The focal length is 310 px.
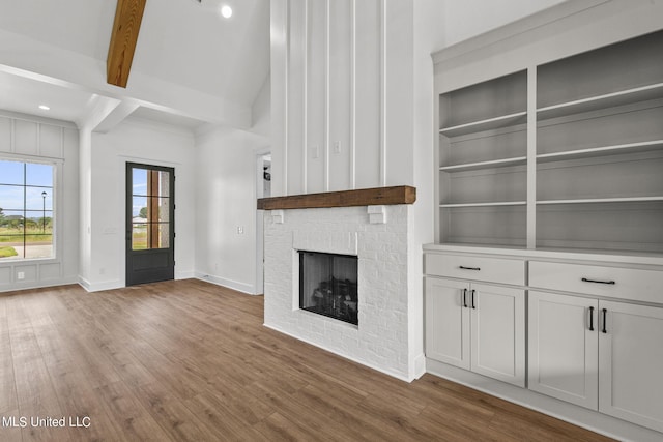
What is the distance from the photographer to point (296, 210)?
3.25 m

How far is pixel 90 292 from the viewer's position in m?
5.32

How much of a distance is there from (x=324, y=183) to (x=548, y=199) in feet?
6.17

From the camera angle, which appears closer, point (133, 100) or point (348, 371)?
point (348, 371)

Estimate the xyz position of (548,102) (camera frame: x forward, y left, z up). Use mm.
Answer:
(2473, -1744, 949)

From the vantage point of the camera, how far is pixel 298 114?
3.20 meters

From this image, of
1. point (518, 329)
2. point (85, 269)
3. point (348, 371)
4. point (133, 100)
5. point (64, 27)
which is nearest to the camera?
point (518, 329)

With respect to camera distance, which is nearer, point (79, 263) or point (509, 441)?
point (509, 441)

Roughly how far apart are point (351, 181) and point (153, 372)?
229 cm

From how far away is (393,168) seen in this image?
8.22 feet

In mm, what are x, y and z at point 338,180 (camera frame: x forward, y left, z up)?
(2883, -63, 379)

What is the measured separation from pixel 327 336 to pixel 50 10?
13.9 feet

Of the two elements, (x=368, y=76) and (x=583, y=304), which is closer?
(x=583, y=304)

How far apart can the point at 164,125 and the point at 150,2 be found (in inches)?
125

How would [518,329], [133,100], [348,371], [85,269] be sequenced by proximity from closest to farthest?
[518,329] → [348,371] → [133,100] → [85,269]

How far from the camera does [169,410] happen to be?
2016 millimetres

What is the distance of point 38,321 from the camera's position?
3.82 meters

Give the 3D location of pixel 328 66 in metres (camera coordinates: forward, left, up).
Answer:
(2.90, 0.02, 1.46)

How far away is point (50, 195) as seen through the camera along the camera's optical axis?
588 cm

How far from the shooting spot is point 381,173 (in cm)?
256

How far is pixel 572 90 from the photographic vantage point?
2.37 meters

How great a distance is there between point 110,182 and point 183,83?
2757 mm

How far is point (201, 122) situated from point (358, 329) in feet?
17.5
